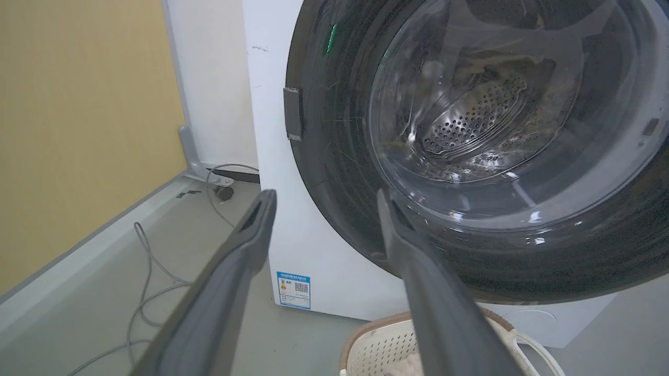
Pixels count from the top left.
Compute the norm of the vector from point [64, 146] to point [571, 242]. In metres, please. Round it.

1.01 metres

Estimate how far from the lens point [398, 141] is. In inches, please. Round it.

14 inches

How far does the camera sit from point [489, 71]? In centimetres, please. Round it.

31 centimetres

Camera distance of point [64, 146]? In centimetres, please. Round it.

58 centimetres

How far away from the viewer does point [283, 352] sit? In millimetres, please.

512 millimetres

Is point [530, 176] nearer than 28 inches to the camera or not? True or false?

true

